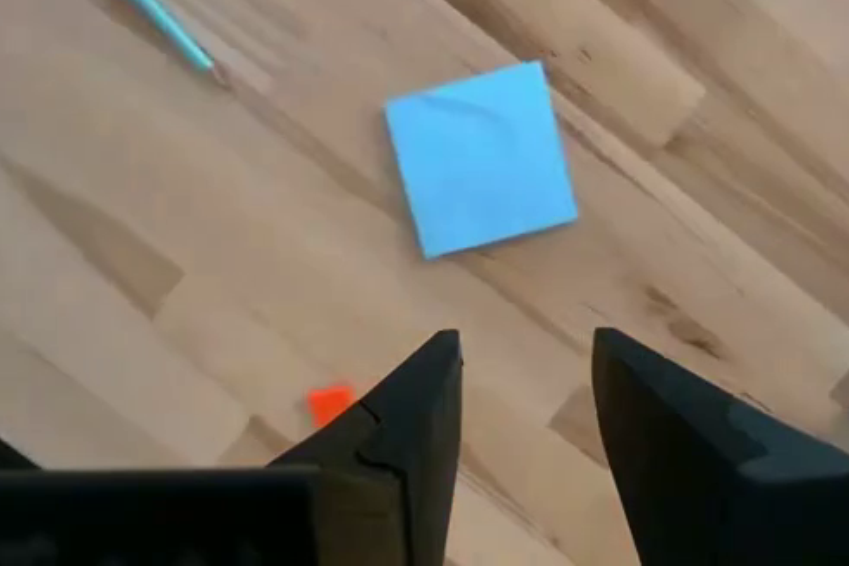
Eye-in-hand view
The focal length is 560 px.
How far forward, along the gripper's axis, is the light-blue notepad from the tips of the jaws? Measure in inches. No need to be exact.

7 inches.

